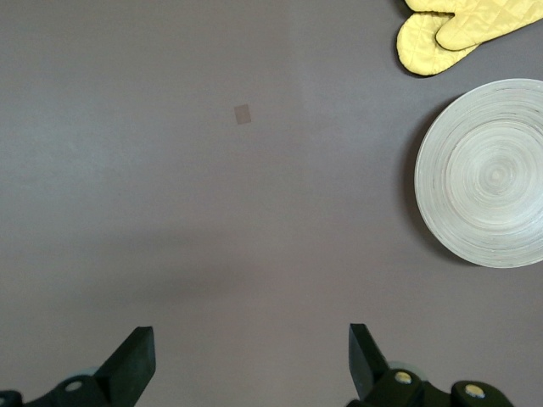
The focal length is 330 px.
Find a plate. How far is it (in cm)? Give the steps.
Location: (479, 158)
Edge pixels: (478, 87), (478, 264)
Size in the image = 264 - 87 = 177 px
Physical size: about 28.5 cm
Depth = focal length * physical size / size in the image = 330 * 28.5 / 177 = 53.1 cm
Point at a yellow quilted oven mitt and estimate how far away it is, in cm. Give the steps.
Location: (421, 54)
Edge pixels: (410, 17), (449, 67)
Size in the image = sqrt((449 - 410)^2 + (67 - 17)^2) = 63 px
Physical size: about 10.0 cm
Depth = focal length * physical size / size in the image = 330 * 10.0 / 63 = 52.4 cm
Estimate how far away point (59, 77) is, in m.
0.538
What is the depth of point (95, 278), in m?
0.580
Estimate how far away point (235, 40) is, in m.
0.529
